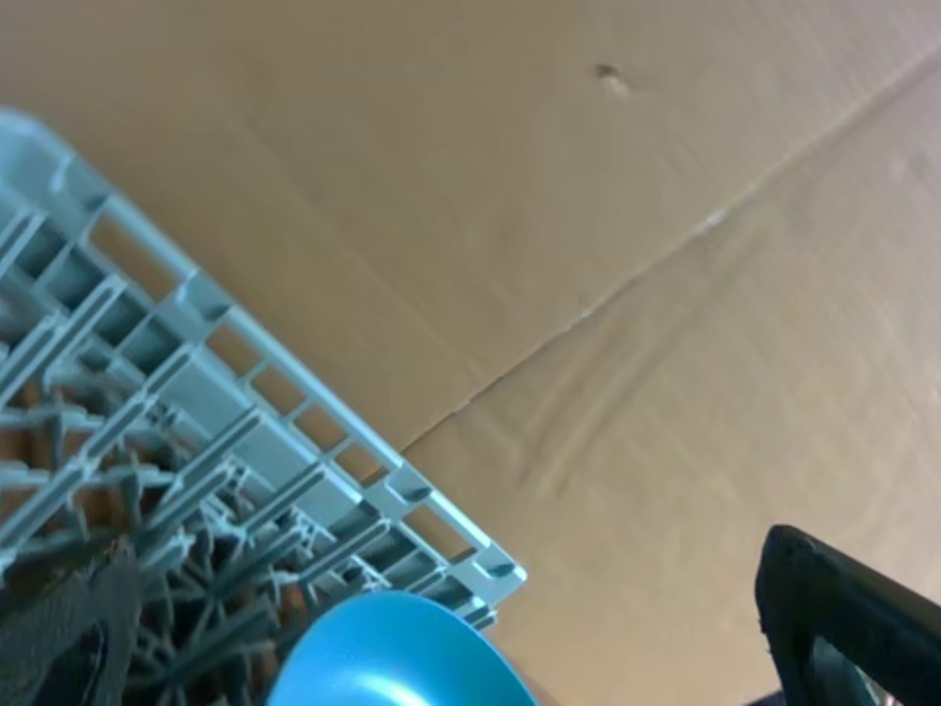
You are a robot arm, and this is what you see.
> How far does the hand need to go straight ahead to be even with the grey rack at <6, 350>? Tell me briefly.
25 centimetres in the pointing direction.
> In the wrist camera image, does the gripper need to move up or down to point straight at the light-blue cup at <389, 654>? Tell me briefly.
Down.
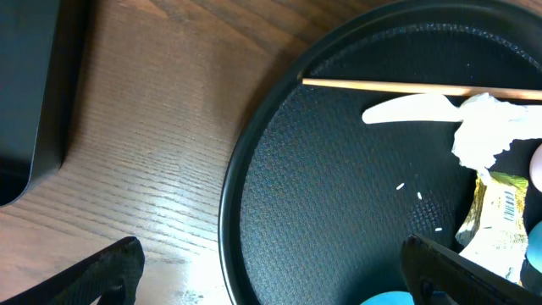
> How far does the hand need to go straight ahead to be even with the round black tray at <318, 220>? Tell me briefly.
11 centimetres in the pointing direction.
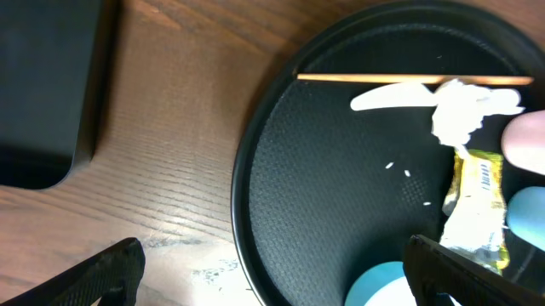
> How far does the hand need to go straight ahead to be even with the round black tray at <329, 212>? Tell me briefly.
15 centimetres in the pointing direction.
